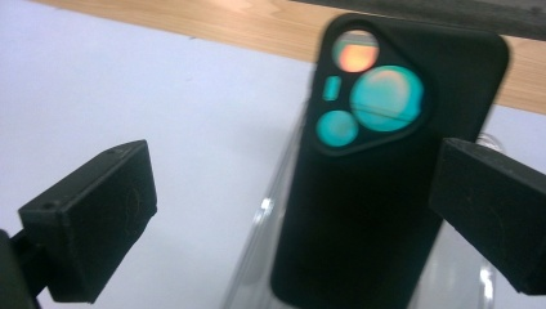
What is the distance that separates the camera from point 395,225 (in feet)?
0.480

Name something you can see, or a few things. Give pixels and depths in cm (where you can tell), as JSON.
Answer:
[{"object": "clear plastic tray", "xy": [258, 256]}, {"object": "black phone case", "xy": [386, 193], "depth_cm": 14.3}]

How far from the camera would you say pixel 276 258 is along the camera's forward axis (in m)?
0.177

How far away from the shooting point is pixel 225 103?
256mm

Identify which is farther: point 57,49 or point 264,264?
point 57,49

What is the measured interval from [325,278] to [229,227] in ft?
0.254

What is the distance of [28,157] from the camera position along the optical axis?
262 millimetres

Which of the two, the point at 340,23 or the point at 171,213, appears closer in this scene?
the point at 340,23

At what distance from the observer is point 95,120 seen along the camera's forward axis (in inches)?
10.63

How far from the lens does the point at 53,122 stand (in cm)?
27.7

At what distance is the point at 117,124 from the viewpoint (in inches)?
10.40

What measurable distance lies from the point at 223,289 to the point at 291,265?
0.054 meters

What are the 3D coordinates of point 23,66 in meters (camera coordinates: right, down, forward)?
(-0.286, -0.101, 0.320)

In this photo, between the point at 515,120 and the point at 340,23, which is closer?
the point at 340,23

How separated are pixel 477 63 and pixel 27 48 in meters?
0.445

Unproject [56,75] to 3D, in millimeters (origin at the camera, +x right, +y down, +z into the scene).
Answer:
(-238, -87, 306)

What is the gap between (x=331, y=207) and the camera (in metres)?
0.153

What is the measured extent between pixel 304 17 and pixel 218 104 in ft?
0.505
